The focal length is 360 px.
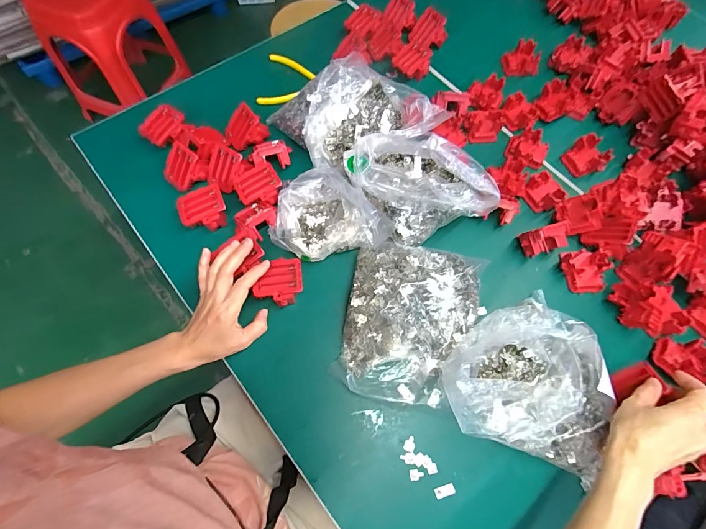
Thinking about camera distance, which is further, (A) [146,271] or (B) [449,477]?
(A) [146,271]

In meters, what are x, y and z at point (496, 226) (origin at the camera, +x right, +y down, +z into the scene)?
(0.227, -0.061, 0.566)

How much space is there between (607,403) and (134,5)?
67.09 inches

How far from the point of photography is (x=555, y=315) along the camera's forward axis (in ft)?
1.432

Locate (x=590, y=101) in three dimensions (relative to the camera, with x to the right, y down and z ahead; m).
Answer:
(0.429, -0.295, 0.645)

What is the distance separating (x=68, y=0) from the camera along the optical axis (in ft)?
3.963

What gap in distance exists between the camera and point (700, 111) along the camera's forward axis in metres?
0.550

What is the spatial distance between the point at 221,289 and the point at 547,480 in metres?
0.461

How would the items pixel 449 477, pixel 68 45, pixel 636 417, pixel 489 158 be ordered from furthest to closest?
pixel 68 45
pixel 489 158
pixel 449 477
pixel 636 417

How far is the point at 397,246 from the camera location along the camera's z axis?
1.663ft

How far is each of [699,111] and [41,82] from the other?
85.06 inches

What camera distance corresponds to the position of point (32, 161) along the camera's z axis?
4.808 ft

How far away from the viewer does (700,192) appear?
0.537 meters

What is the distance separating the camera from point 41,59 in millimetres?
1429

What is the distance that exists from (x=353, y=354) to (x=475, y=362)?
157mm

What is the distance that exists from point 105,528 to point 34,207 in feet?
5.427

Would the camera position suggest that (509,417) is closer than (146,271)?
Yes

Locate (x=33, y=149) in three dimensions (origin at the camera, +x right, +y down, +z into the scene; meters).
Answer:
(-1.308, -0.470, 1.462)

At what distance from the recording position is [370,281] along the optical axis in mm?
484

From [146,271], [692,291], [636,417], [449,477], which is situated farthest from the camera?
[146,271]

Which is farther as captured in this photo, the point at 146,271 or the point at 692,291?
the point at 146,271

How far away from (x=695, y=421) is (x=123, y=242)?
4.998 ft

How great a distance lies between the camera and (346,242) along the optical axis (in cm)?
52.2
